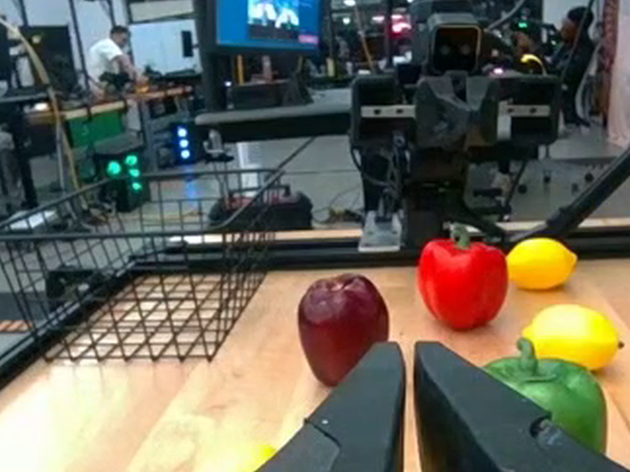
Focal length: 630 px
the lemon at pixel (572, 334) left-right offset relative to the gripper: Right 15.5 cm.
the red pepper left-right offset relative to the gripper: Right 8.8 cm.
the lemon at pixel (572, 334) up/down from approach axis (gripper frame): Down 14.9 cm.
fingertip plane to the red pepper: 41.4 cm.
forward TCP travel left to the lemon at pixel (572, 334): 33.2 cm.
